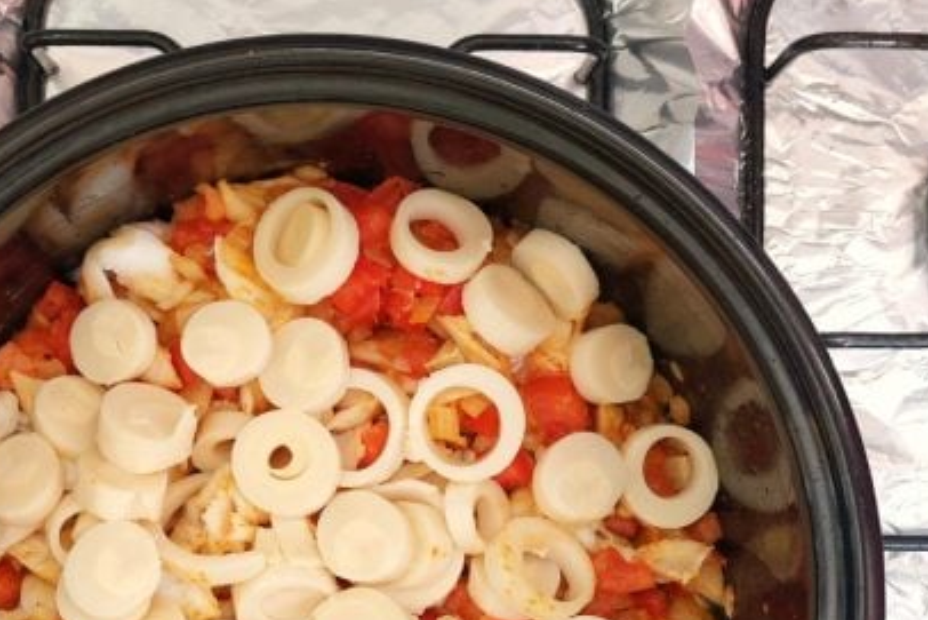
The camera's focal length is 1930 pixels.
Before I pick it up, is the white vegetable slice seen at (305, 245) wider than 0.01 m?
(A) No
(B) Yes

(B) Yes

Hey, how wide's the white onion ring seen at (465, 385)?
(A) 0.144 m
(B) 0.074 m
(C) 0.038 m
(D) 0.280 m

(C) 0.038 m

